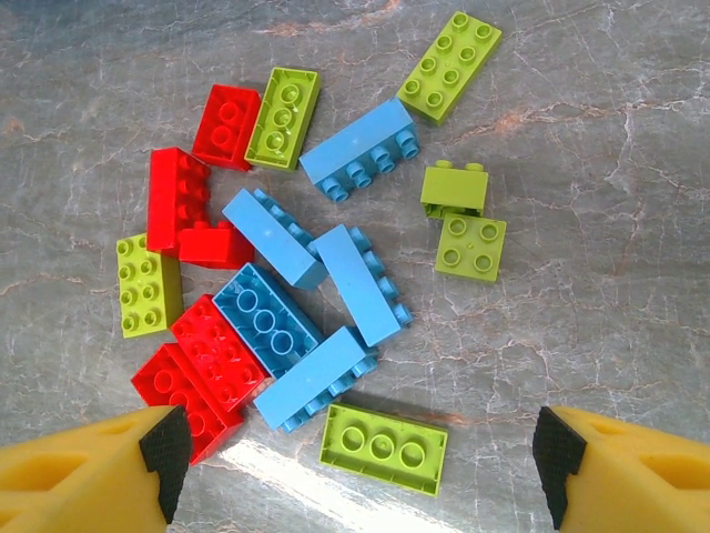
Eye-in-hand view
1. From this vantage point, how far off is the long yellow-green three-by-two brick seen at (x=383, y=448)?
22.8 cm
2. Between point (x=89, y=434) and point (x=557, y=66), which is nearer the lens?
Point (x=89, y=434)
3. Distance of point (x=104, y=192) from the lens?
31.3 cm
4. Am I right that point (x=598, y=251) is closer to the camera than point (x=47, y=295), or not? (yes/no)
Yes
